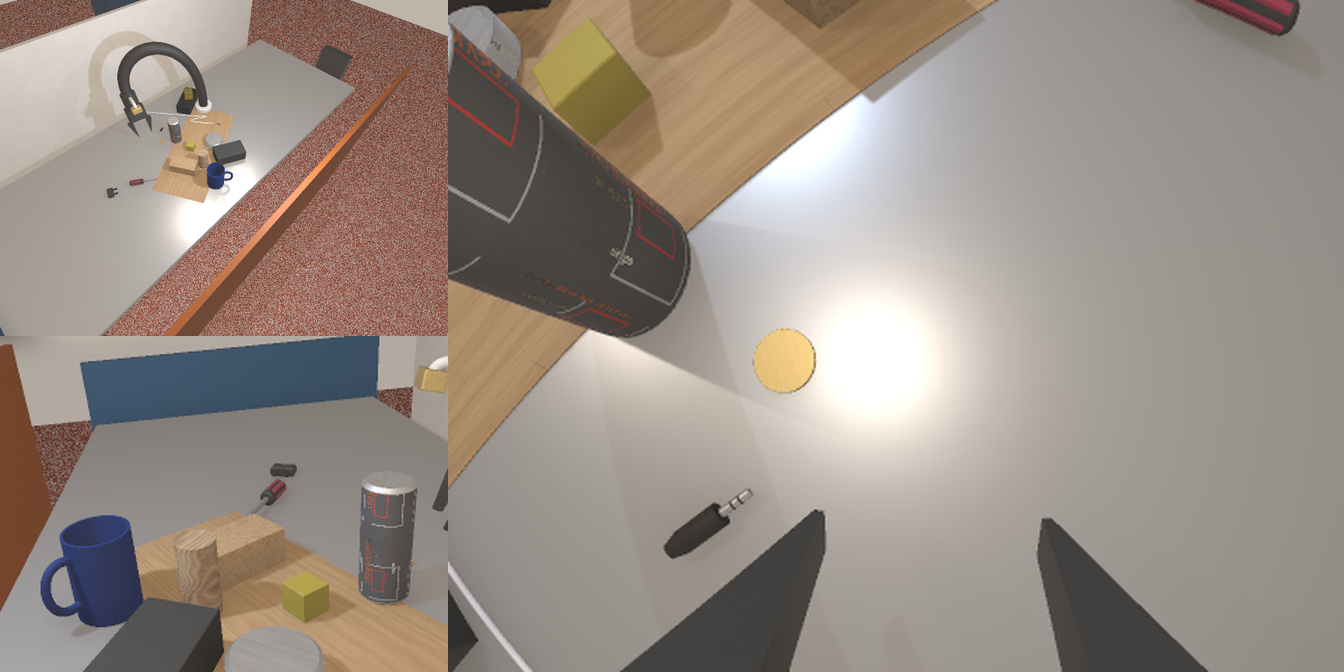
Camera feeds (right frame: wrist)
Tell me the distance between the camera and the plug seen at 702,524. Round it.

about 18 cm

Which is closer to the camera if you compare the coin seen at 784,360 and the can seen at 494,187?

the can

Measure how far the can seen at 494,187 and the cube seen at 591,82 are from each other. Round it.

about 12 cm

